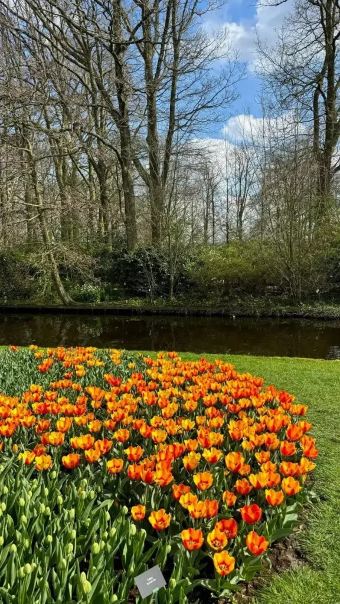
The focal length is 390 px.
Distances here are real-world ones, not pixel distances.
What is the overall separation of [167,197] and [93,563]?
546 inches

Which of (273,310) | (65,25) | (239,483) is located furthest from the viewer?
(65,25)

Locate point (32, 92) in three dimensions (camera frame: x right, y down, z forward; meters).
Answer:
(-3.63, -5.53, 10.43)

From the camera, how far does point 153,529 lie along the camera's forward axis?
1922mm

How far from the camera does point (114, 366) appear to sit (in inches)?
171

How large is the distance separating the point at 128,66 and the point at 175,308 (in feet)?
30.2

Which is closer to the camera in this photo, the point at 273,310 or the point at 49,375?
the point at 49,375

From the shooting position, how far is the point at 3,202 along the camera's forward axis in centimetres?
1084

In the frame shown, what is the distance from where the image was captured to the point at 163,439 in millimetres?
2359

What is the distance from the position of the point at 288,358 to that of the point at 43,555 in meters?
6.05

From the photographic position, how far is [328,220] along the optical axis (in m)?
13.5

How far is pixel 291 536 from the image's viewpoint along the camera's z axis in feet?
7.07

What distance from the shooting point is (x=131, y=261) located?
15.6 m

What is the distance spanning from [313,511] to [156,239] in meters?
13.6

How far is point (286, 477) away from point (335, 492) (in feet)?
2.14

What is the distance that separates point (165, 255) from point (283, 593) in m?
13.7

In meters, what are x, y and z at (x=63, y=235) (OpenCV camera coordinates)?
(-4.45, -2.77, 16.47)

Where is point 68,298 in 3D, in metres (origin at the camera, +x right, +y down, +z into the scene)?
(-3.76, -0.12, 14.56)

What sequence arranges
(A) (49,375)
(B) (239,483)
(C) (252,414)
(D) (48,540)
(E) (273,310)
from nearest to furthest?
(D) (48,540) < (B) (239,483) < (C) (252,414) < (A) (49,375) < (E) (273,310)

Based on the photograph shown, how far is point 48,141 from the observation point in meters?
13.5

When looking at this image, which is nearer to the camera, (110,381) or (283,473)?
(283,473)

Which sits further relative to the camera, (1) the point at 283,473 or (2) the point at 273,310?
(2) the point at 273,310

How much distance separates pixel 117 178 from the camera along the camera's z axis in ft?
66.0
